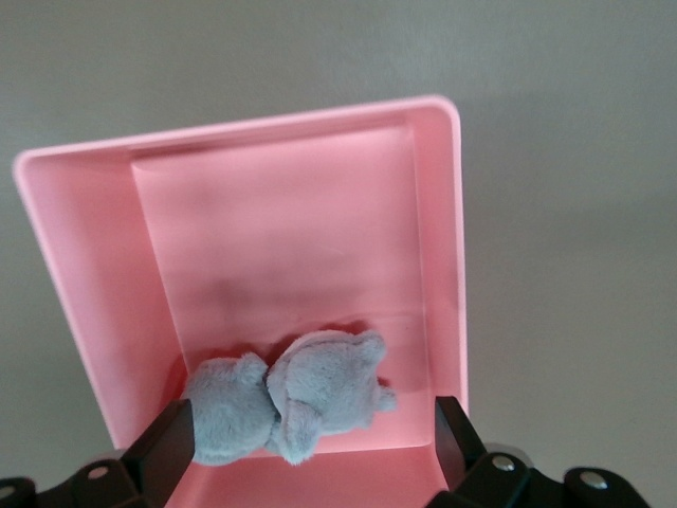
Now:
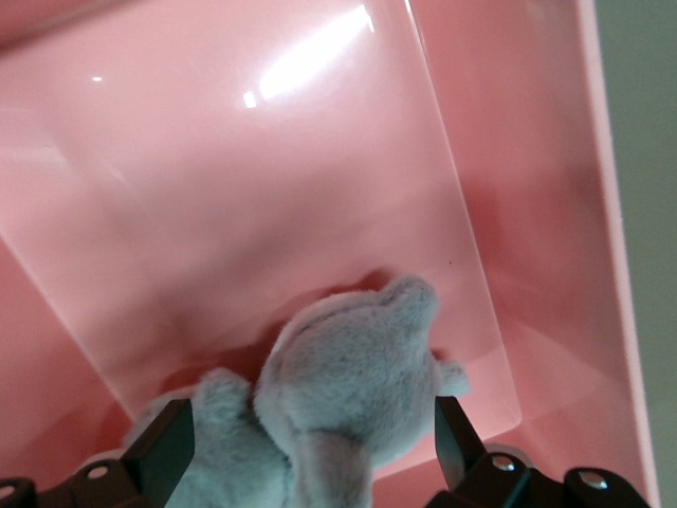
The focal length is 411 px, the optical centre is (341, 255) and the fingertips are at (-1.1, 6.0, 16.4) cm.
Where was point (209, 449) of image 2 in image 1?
[237, 396]
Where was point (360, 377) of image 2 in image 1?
[329, 380]
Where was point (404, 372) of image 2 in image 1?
[354, 384]
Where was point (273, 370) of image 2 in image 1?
[284, 363]
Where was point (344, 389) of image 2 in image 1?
[319, 384]
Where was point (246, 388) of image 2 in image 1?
[265, 369]
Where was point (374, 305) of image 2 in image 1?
[349, 343]
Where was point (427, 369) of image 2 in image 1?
[369, 388]
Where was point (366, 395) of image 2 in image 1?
[330, 390]
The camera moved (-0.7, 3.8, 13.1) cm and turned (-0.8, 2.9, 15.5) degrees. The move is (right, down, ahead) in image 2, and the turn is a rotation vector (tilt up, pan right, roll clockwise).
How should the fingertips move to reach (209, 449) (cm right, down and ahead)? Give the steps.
Match in image 1: (237, 396)
Lens distortion: small
Corrected for the turn = (237, 396) rotated by (0.8, -2.9, -15.5) degrees = (257, 417)
Disparity in x = 257 - 209 = 48 px
Pixels from centre = 257 - 341 = -84 px
Depth = (focal length * move right - pixels from centre * move ahead) / disparity = (411 * (-0.7) - (-84) * 13.1) / 48 = (-287.7 - (-1100.4)) / 48 = 812.7 / 48 = 16.9 cm
Right of the camera = (x - centre x) * depth / focal length = (209 - 341) * 16.9 / 411 = -5.4 cm
Down from the camera = (y - centre y) * depth / focal length = (449 - 255) * 16.9 / 411 = 8.0 cm
From the fingertips = (right, down, depth) - fingertips = (-5.4, 8.0, 16.9) - (-1.1, 6.0, 16.4) = (-4.3, 2.0, 0.5) cm
Between the fingers? no
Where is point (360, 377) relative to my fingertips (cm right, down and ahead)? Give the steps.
Match in image 1: (329, 380)
Lens distortion: small, but the point shifts too little to triangulate reliably
Estimated depth: about 16.1 cm
Right of the camera = (x - centre x) * depth / focal length = (360 - 341) * 16.1 / 411 = 0.7 cm
Down from the camera = (y - centre y) * depth / focal length = (377 - 255) * 16.1 / 411 = 4.8 cm
From the fingertips = (right, down, depth) - fingertips = (0.7, 4.8, 16.1) - (-1.1, 6.0, 16.4) = (1.8, -1.2, -0.3) cm
Between the fingers? maybe
